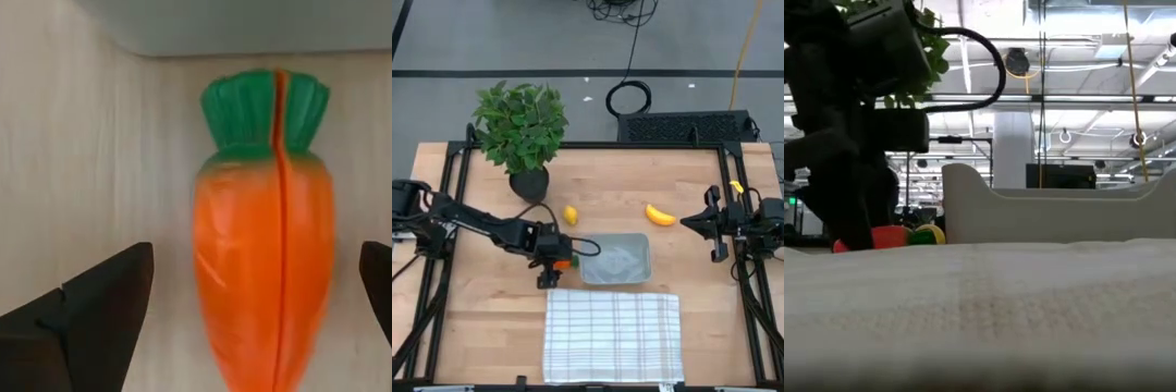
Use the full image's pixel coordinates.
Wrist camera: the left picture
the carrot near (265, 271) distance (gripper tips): 1.0 in
